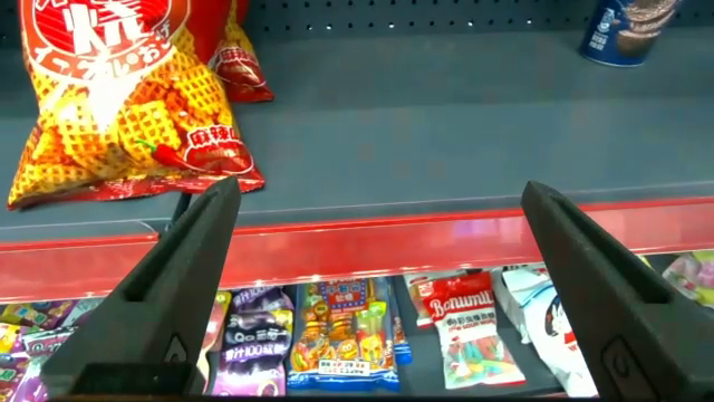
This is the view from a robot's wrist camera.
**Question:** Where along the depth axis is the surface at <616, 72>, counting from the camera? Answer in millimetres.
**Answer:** 333 millimetres

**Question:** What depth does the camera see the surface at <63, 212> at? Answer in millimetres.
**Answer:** 213 millimetres

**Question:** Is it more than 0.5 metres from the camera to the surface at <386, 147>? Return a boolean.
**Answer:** False

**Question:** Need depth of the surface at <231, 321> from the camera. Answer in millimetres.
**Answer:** 515 millimetres

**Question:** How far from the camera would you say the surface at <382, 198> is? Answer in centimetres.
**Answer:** 21 centimetres

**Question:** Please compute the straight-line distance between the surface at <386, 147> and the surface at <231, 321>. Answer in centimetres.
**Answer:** 39 centimetres

